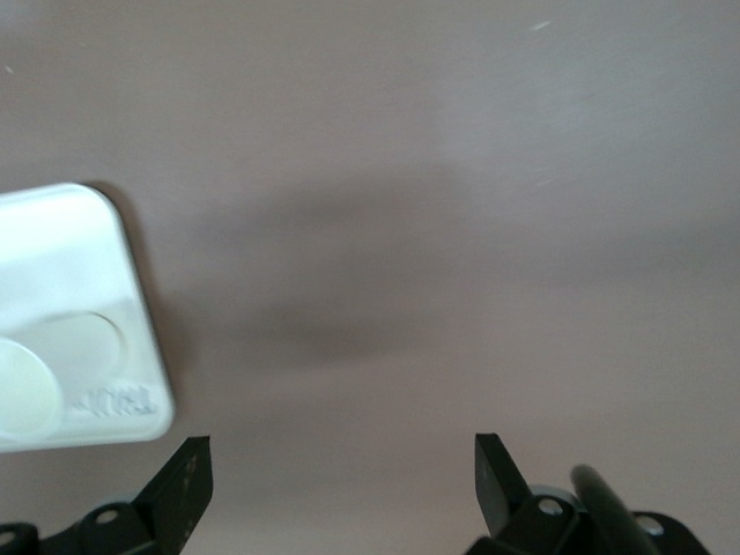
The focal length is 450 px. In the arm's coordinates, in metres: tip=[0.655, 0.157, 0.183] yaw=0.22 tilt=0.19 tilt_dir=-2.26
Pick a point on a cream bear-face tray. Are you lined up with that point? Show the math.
Cream bear-face tray: pixel (83, 378)
Where the gripper would land: (392, 302)
Offset right in the picture ≈ -0.227 m
Offset up in the picture ≈ -0.052 m
Picture right, in the arm's axes = (cos(yaw), sin(yaw)) = (cos(0.22), sin(0.22)) = (0.976, 0.218)
Picture up, in the arm's axes = (-sin(yaw), cos(yaw)) = (-0.218, 0.976)
Move = offset right × picture right + offset up × picture up = -0.227 × (0.976, 0.218) + (-0.052) × (-0.218, 0.976) = (-0.210, -0.100) m
Target = tip + move = (0.655, 0.157) + (-0.210, -0.100) = (0.445, 0.057) m
Length of the move = √((-0.210)² + (-0.100)²) = 0.233 m
Lined up (within 0.02 m)? 0.233 ≥ 0.02, so no
